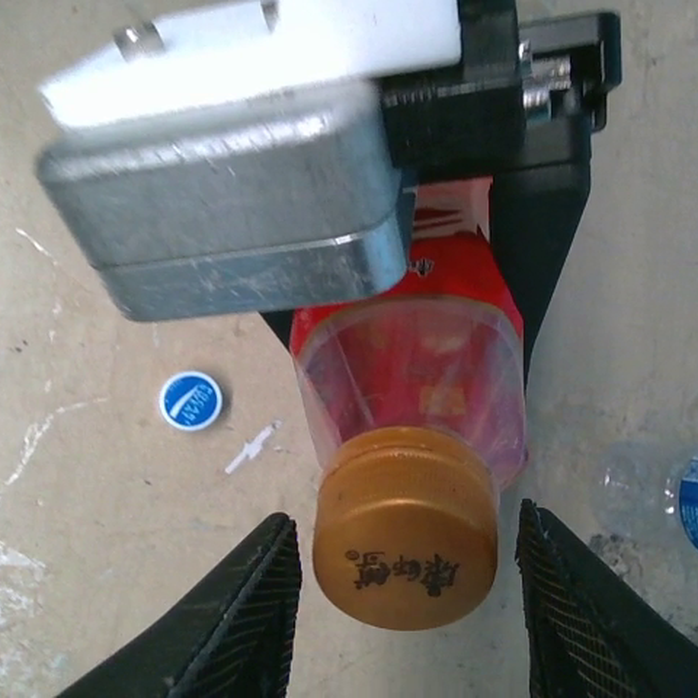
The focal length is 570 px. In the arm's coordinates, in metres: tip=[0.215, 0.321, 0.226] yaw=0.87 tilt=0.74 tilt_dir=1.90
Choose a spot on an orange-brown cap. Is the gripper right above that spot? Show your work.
Orange-brown cap: pixel (404, 544)
Going straight down, the gripper lands at: (408, 539)
Offset right in the picture ≈ -0.005 m
Offset up in the picture ≈ 0.001 m
Picture right, in the arm's axes = (cos(yaw), sin(yaw)) = (cos(0.87), sin(0.87)) = (0.645, 0.764)
Picture up, in the arm's axes = (-sin(yaw), cos(yaw)) = (-0.764, 0.645)
Move = offset right * picture right + offset up * picture up = -0.005 * (0.645, 0.764) + 0.001 * (-0.764, 0.645) = (-0.004, -0.003) m
Target = tip + move = (0.215, 0.321) + (-0.004, -0.003) = (0.211, 0.318) m
Distance to move = sqrt((-0.004)^2 + (-0.003)^2) = 0.005 m
Lined up (within 0.02 m)? 0.005 < 0.02, so yes
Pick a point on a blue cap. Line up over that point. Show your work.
Blue cap: pixel (191, 396)
Going straight down, the gripper lands at: (408, 539)
Offset right in the picture ≈ -0.021 m
Offset up in the picture ≈ 0.032 m
Picture right, in the arm's axes = (cos(yaw), sin(yaw)) = (cos(0.87), sin(0.87)) = (0.645, 0.764)
Picture up, in the arm's axes = (-sin(yaw), cos(yaw)) = (-0.764, 0.645)
Move = offset right * picture right + offset up * picture up = -0.021 * (0.645, 0.764) + 0.032 * (-0.764, 0.645) = (-0.038, 0.005) m
Target = tip + move = (0.215, 0.321) + (-0.038, 0.005) = (0.177, 0.326) m
Distance to move = sqrt((-0.038)^2 + 0.005^2) = 0.038 m
Lined up already (within 0.02 m)? 0.038 >= 0.02, so no
